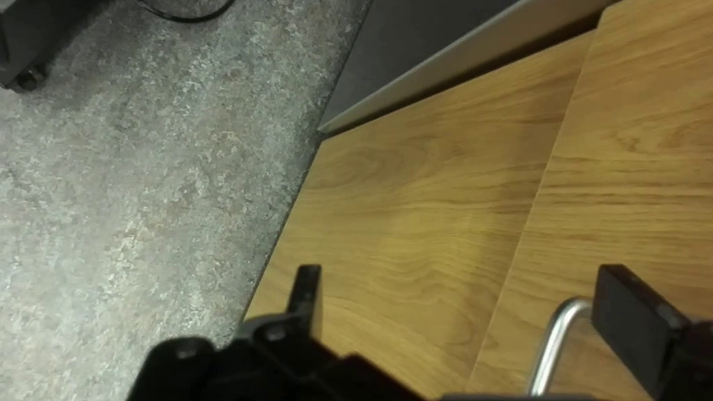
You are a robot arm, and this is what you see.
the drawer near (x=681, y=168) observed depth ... 0.20 metres.
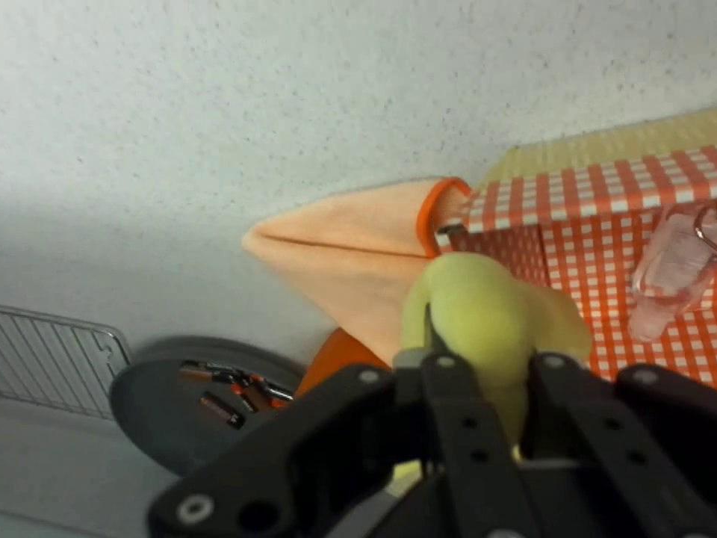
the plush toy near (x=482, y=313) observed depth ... 0.14 metres.
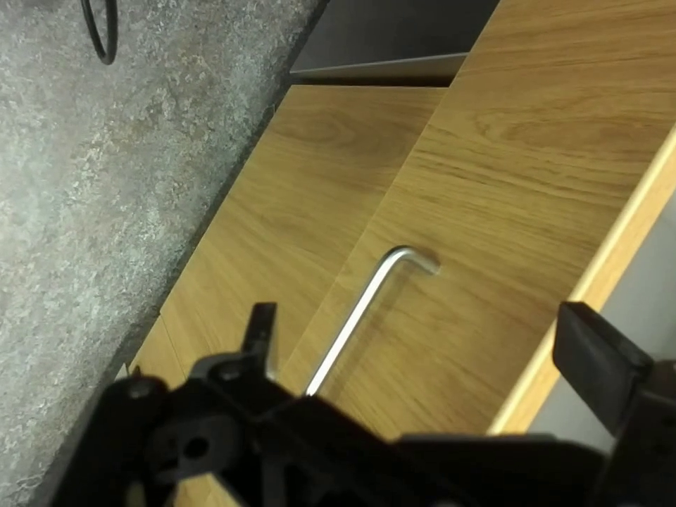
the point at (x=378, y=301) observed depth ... 0.29 metres.
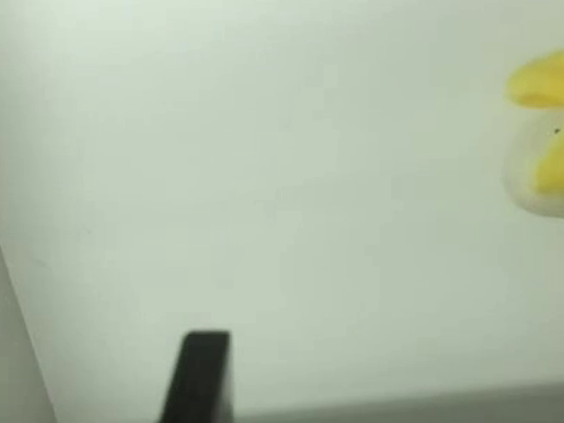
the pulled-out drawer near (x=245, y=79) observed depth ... 0.44 metres.
